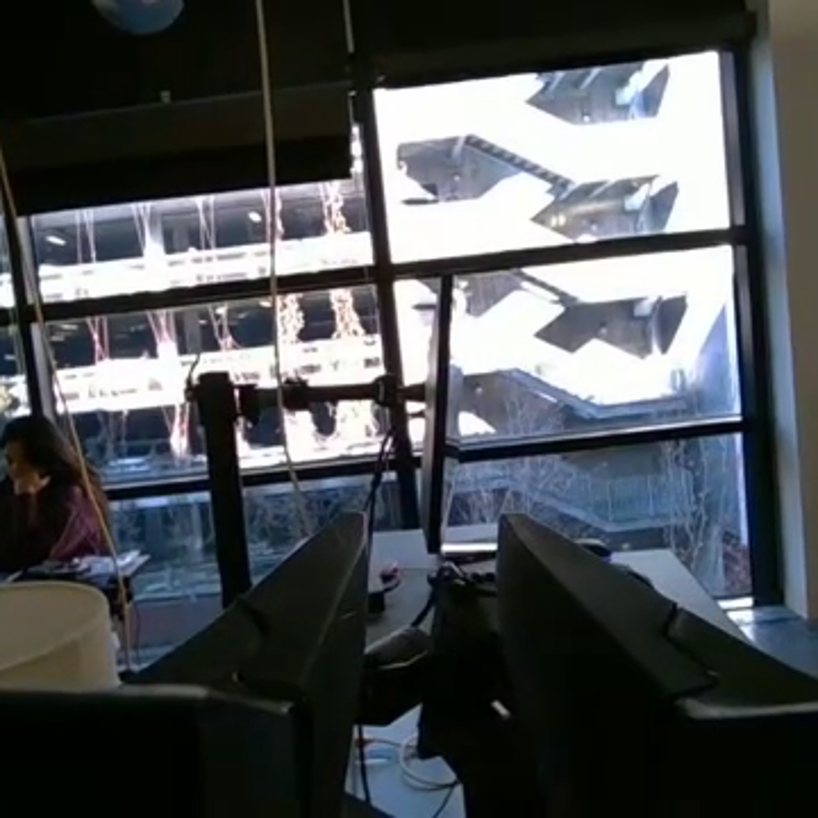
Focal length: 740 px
Work out how much the end effector should move sideways and vertically to point at the white cylinder at (7, 637). (Unit: millimeters)
Answer: Translate 234 mm to the left and 232 mm down.
How far ahead of the fingertips, in the direction they point, is the white cylinder at (7, 637) (millimeters)?
Answer: Approximately 287 mm.
